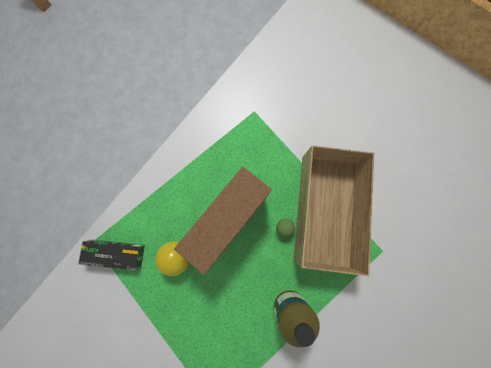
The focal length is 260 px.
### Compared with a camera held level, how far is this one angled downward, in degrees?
81 degrees

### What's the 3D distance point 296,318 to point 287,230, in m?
0.160 metres

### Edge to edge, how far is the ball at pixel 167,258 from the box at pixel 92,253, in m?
0.040 metres

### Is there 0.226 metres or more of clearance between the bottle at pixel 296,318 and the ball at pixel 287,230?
nope

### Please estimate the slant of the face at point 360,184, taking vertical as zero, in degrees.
0 degrees

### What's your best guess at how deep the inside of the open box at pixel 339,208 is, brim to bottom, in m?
0.082 metres

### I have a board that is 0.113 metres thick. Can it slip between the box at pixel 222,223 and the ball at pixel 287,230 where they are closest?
nope

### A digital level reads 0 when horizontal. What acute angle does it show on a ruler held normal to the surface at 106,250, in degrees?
90 degrees

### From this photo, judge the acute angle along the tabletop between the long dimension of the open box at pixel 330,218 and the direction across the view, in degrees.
83 degrees

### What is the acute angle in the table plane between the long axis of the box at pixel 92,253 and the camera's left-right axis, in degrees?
6 degrees

